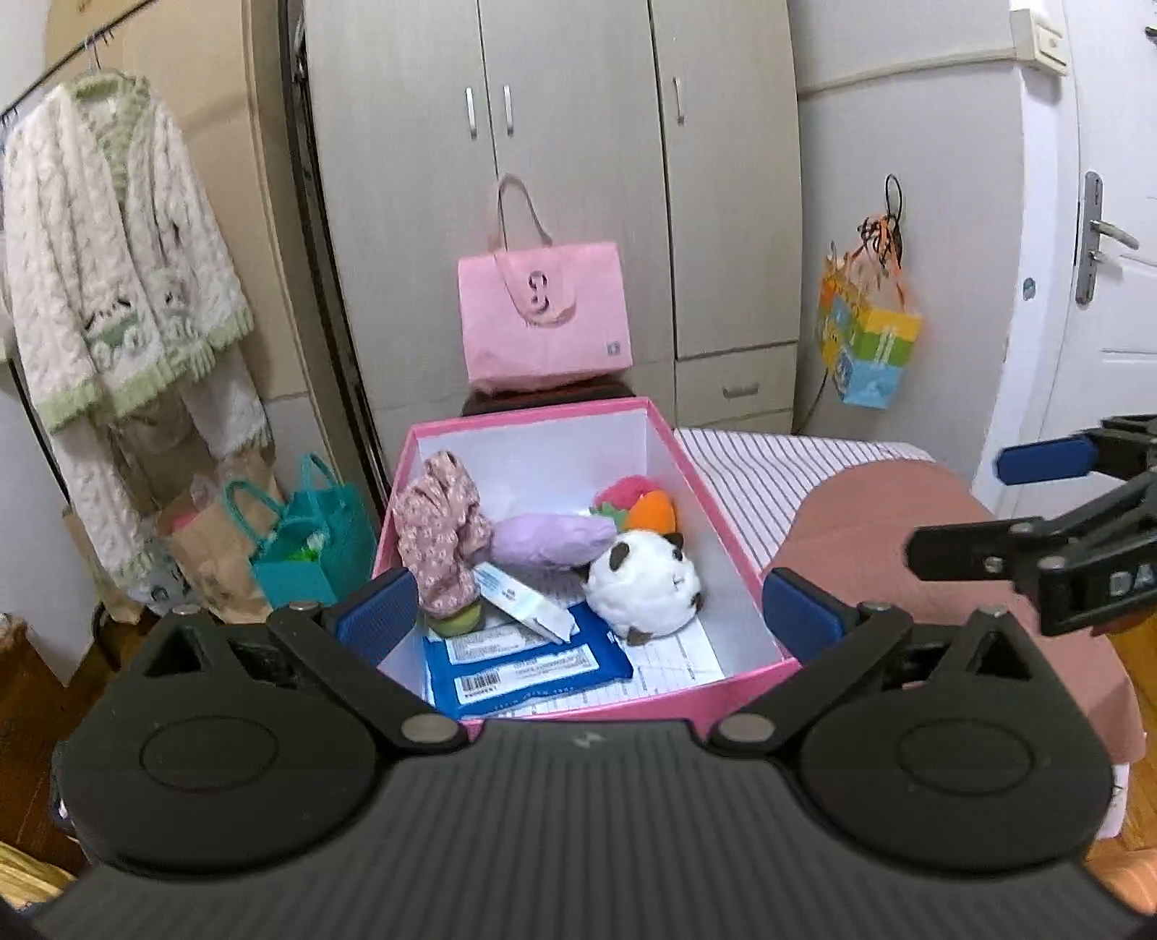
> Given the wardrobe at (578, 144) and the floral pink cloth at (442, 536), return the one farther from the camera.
wardrobe
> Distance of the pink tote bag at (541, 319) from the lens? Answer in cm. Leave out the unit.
99.2
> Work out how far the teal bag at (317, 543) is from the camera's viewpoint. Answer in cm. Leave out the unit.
101.5
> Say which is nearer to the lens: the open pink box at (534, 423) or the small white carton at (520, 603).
small white carton
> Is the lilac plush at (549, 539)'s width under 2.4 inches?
yes
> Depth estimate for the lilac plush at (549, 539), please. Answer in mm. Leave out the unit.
343
